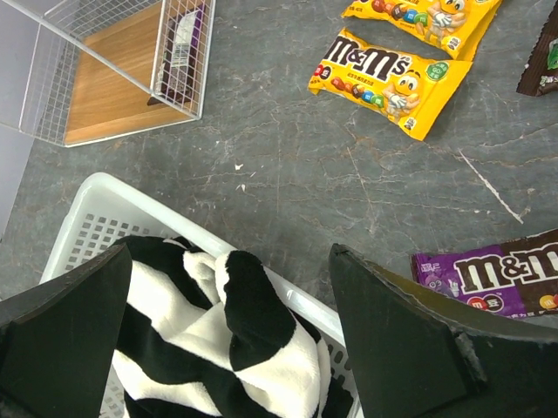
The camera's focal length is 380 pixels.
Operator: Is the statement 'the dark purple packet at (531, 276) is to the left of the gripper, as the camera sees it' true or false?
Robot: False.
Operator: Which vertical rule-of-thirds line is the dark purple packet at (531, 276) farther from: right or left?
Robot: Left.
